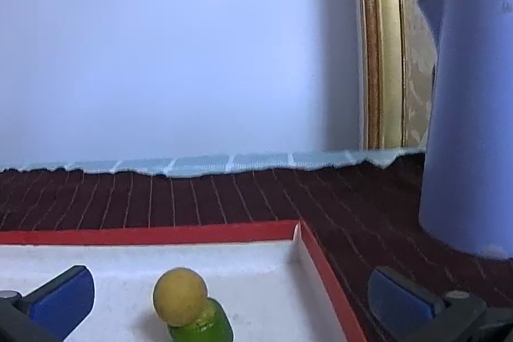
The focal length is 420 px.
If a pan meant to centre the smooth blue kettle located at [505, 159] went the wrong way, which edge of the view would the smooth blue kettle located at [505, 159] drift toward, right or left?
Right
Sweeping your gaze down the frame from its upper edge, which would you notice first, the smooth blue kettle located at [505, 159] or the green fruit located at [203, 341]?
The smooth blue kettle
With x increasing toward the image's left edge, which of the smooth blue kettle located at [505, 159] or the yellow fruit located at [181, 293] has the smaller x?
The smooth blue kettle
